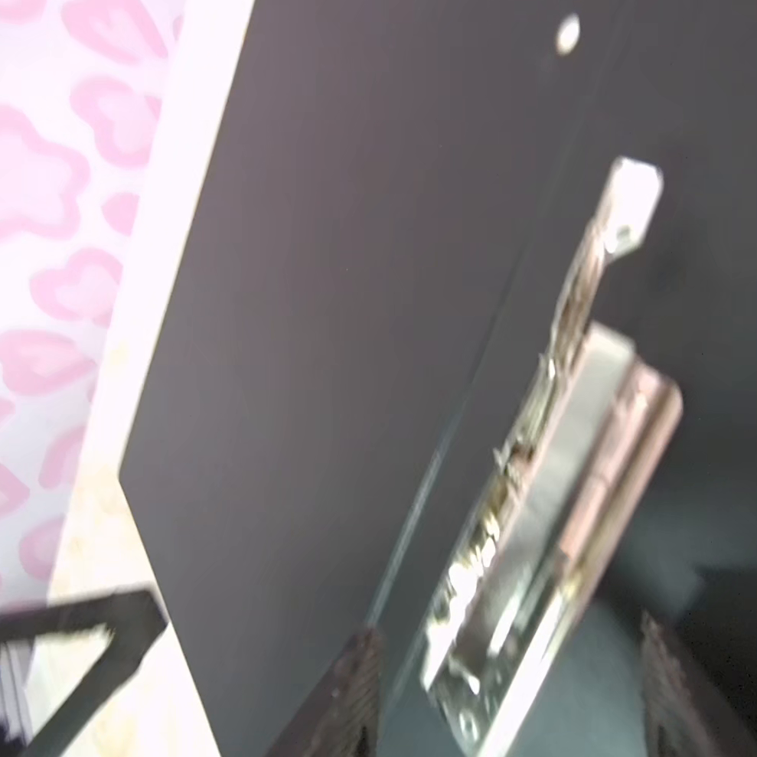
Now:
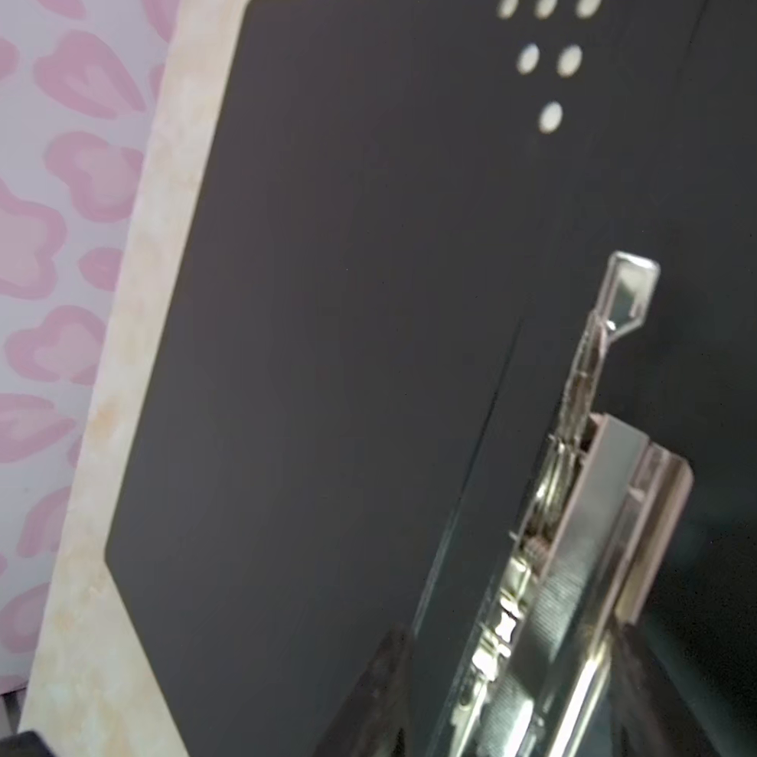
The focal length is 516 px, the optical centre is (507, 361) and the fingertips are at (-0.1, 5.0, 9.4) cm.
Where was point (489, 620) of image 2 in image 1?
[469, 538]
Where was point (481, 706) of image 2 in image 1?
[456, 626]
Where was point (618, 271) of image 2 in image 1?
[618, 179]
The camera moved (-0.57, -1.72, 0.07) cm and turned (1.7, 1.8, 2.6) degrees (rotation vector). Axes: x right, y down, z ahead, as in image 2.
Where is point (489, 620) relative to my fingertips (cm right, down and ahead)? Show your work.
Same point in image 1: (469, 538)
Lens distortion: small, but non-square pixels can throw off triangulation
Estimated depth: about 13.4 cm
Right of the camera: about -0.5 cm
Down from the camera: about 6.3 cm
Offset = (right, down, depth) - fingertips = (-0.5, 6.3, 13.4) - (-0.1, 5.0, 9.4) = (-0.4, 1.3, 4.0) cm
Between the fingers? no
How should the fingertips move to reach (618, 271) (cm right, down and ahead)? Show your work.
Same point in image 1: (618, 179)
Lens distortion: small
Without the rotation = (618, 179) rotated by (-1.7, -1.8, -2.6) degrees = (592, 193)
Shift in y = 193 - 271 = -78 px
Pixels from centre = 193 - 361 = -168 px
Depth = (focal length * move down - pixels from centre * move ahead) / shift = (516 * (-1.72) - (-168) * 0.07) / (-78) = (-887.52 - (-11.76)) / (-78) = -875.76 / (-78) = 11.2 cm
Right of the camera: about 2.4 cm
Down from the camera: about -1.8 cm
Offset = (right, down, depth) - fingertips = (2.4, -1.8, 11.2) - (-0.1, 5.0, 9.4) = (2.5, -6.8, 1.8) cm
Between the fingers? no
